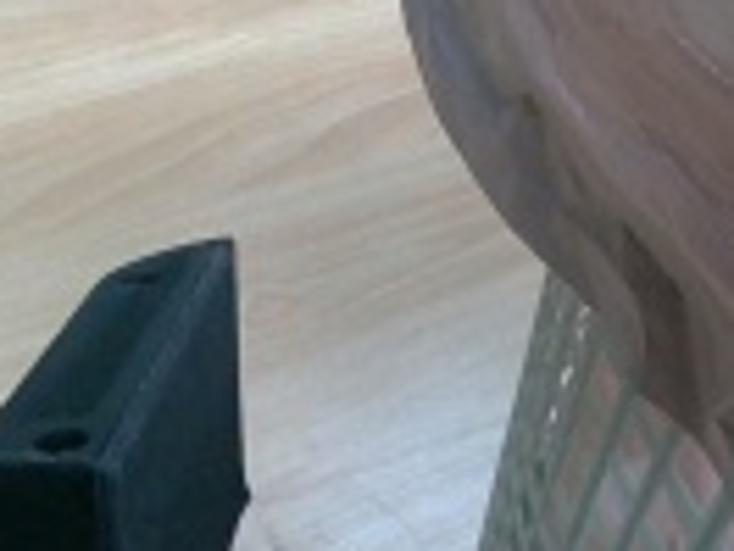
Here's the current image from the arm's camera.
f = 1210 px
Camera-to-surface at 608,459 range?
18.6 cm, roughly.
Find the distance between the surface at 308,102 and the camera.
It's 44.2 cm away.
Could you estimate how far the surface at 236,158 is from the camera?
I'd estimate 41.5 cm.
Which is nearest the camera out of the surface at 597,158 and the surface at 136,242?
The surface at 597,158.
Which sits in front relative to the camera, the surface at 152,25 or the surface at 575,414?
The nearer one is the surface at 575,414.
